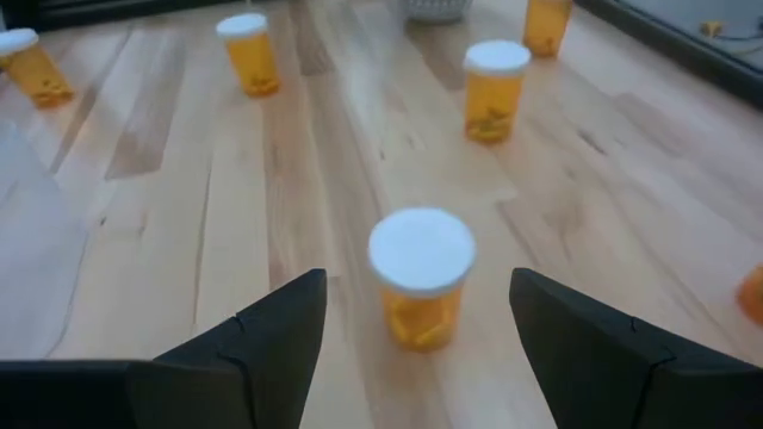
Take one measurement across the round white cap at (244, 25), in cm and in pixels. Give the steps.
Actual span ≈ 4.5 cm
Edges: (217, 31), (266, 21)
Apparent span = √((266 - 217)² + (31 - 21)²) = 50 px
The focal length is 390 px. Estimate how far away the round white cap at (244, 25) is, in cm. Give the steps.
Distance = focal length × actual span / apparent span = 390 × 4.5 / 50 = 35.1 cm
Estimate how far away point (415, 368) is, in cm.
19.5
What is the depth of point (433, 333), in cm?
18.7
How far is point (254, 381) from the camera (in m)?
0.062
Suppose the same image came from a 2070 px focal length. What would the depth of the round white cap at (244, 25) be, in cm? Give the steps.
Distance = focal length × actual span / apparent span = 2070 × 4.5 / 50 = 186.3 cm
